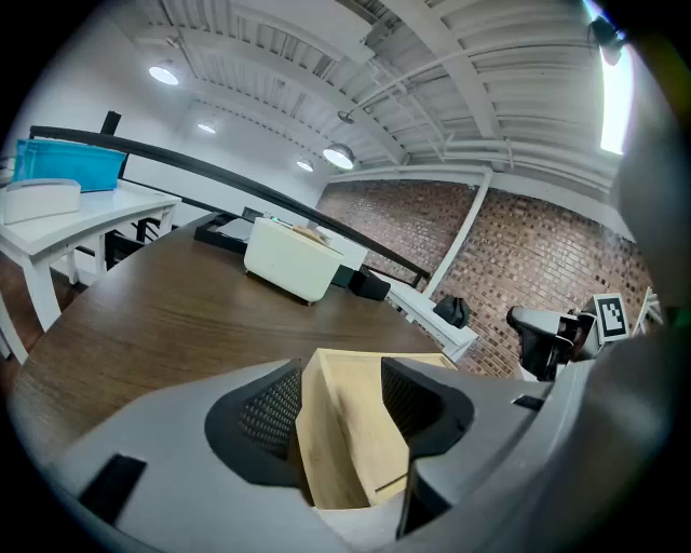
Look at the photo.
**I'd like to know which is nearer the camera: point x=446, y=186 or point x=476, y=371. Format: JSON**
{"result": "point x=476, y=371"}

**I'd like to know which is nearer the camera: point x=461, y=147 or point x=226, y=179. Format: JSON**
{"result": "point x=226, y=179"}

**I'd like to know which is nearer the camera: point x=460, y=259 or point x=275, y=327. Format: JSON**
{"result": "point x=275, y=327"}

**How far is point x=436, y=178 from where the picture was taken, in feet? Format: JSON**
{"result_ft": 7.4}

